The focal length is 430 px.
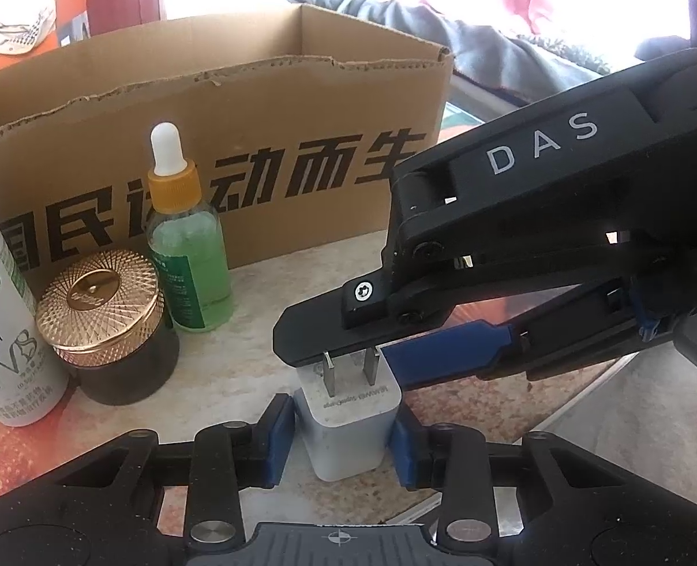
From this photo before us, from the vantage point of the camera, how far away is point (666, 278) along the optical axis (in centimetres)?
7.5

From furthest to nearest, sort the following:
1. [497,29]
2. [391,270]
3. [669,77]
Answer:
[497,29] > [391,270] > [669,77]

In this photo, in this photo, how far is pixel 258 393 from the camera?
0.174 m

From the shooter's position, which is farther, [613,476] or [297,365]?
[297,365]

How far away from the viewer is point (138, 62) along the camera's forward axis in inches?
11.60

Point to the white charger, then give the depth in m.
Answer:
(346, 431), 0.111 m

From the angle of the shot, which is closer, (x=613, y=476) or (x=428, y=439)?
(x=613, y=476)

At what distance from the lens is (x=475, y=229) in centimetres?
7.0

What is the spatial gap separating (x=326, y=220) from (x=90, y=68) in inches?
9.74

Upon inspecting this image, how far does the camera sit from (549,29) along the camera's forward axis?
583 mm

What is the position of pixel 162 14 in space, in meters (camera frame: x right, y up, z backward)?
(-0.804, 1.184, -1.504)

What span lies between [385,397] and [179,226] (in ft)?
0.339

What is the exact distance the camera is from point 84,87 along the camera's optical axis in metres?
0.283

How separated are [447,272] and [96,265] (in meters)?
0.148

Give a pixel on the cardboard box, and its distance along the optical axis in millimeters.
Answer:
[247,115], 170 millimeters

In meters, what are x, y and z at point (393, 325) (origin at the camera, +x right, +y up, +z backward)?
(0.011, -0.010, -0.101)

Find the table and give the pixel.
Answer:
(282, 294)

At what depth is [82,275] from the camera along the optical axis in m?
0.157

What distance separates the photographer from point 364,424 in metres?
0.112

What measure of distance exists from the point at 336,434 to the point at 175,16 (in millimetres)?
2020
